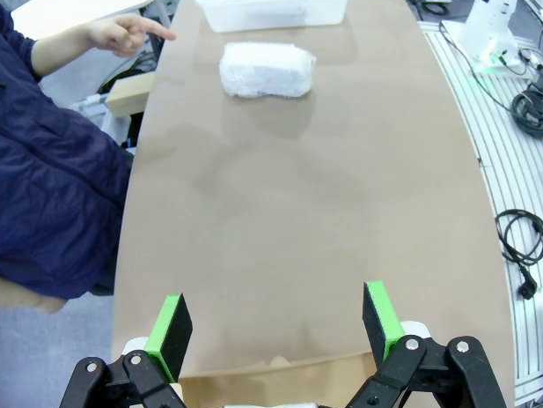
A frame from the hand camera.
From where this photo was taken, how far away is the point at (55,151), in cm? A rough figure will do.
Around 45 centimetres.
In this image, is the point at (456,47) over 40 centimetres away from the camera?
Yes.
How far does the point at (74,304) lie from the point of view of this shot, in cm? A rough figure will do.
Around 136 centimetres.
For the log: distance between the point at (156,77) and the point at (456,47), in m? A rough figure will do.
Around 0.82 metres.
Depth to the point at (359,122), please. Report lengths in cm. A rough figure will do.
Around 51 centimetres.
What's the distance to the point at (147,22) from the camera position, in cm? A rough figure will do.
Around 44 centimetres.
